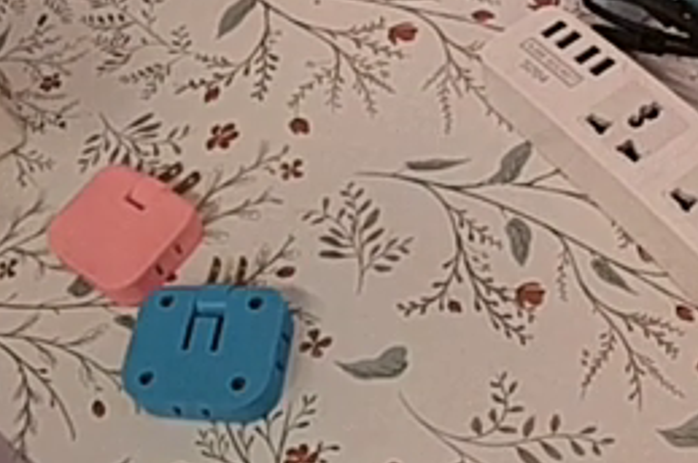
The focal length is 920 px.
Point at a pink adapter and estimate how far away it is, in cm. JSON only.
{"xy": [125, 235], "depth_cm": 41.2}
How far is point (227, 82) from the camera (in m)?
0.466
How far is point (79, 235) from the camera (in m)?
0.421
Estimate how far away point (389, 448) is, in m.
0.337
